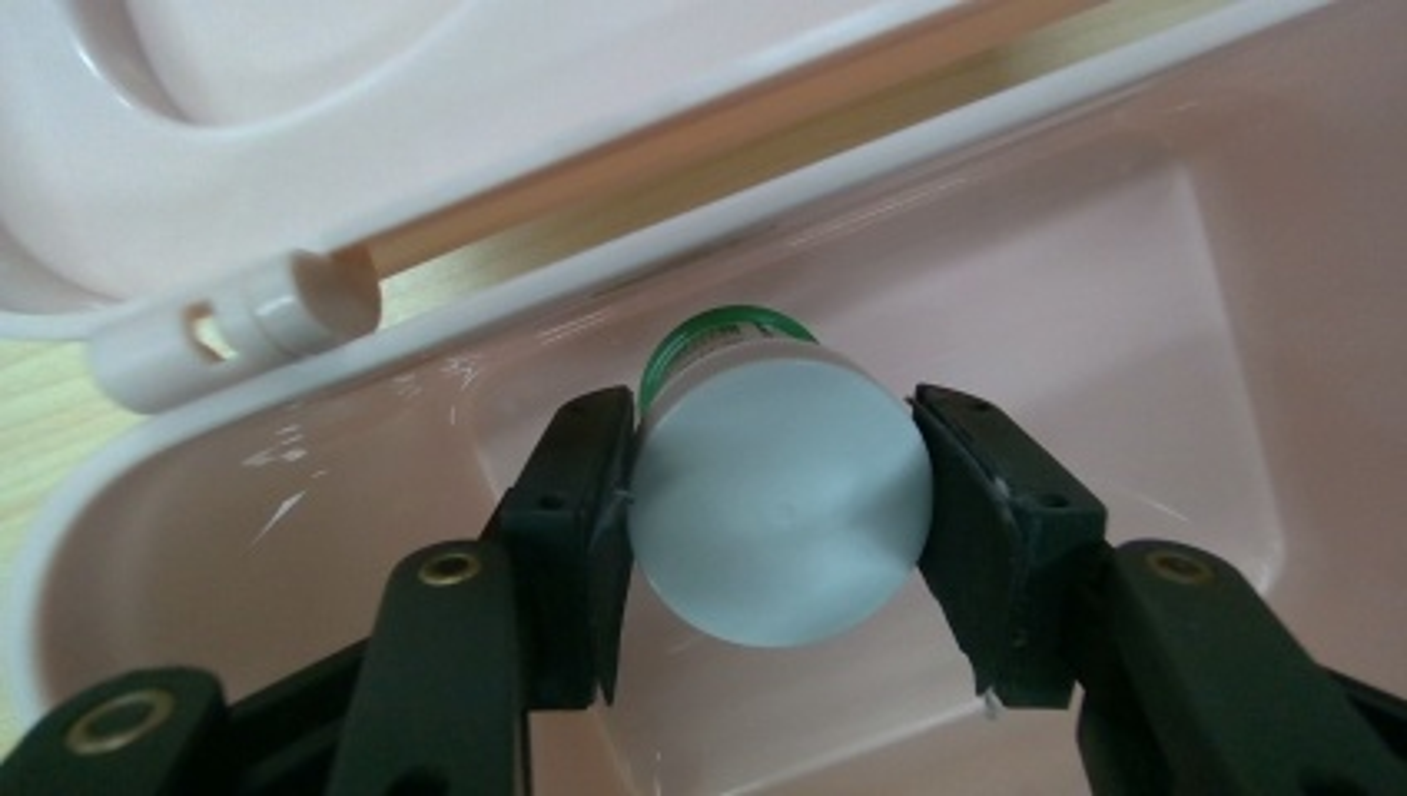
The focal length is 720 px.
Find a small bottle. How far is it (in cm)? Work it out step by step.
Pixel: (784, 472)
Edge pixels: (632, 475), (930, 475)
Apparent span = 930 − 632 = 298 px
Physical span ≈ 3.8 cm
Depth = focal length × physical span / apparent span = 720 × 3.8 / 298 = 9.2 cm
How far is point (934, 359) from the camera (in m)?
0.194
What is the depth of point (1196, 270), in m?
0.192
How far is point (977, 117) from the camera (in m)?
0.066
